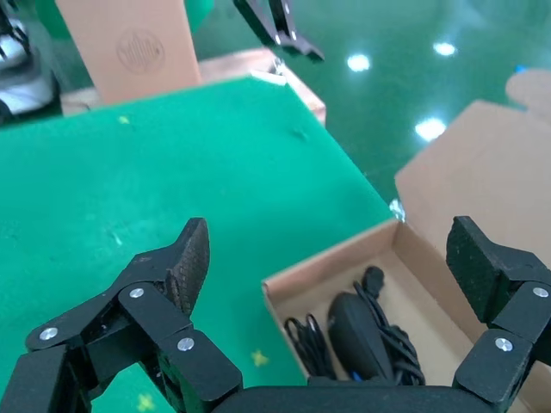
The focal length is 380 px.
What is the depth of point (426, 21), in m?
2.17
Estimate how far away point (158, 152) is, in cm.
58.3
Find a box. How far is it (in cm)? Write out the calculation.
Position in the image: (133, 38)
Endpoints: (80, 53), (189, 29)
Span in the image = √((189 - 80)² + (53 - 29)²) = 112 px
True span ≈ 36.2 cm
Depth = focal length · true span / span in the image = 380 · 36.2 / 112 = 122.8 cm
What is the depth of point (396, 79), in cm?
179.0
